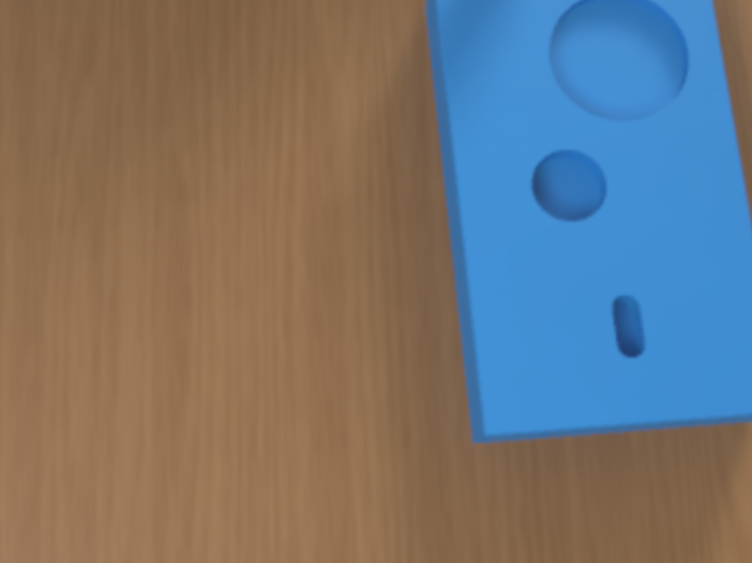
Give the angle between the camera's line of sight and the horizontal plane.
77°.
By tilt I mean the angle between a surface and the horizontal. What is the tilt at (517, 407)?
0°.
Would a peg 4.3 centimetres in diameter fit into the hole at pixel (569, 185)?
No.
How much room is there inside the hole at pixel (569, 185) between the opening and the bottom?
0.8 centimetres.
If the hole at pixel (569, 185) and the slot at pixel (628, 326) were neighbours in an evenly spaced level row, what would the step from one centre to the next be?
4.3 centimetres.
